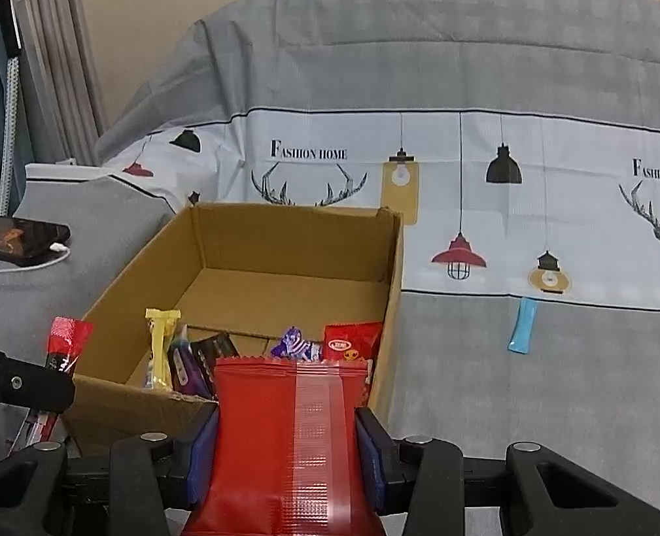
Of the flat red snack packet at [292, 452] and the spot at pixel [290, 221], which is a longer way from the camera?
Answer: The spot at pixel [290, 221].
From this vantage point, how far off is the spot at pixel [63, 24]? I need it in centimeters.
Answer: 95.0 cm.
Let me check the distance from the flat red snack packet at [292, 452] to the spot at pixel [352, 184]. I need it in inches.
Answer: 27.5 in.
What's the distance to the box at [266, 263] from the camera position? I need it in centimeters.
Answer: 65.3 cm.
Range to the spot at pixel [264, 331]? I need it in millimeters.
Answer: 553 mm.
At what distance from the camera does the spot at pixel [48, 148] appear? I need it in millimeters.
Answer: 917 mm.
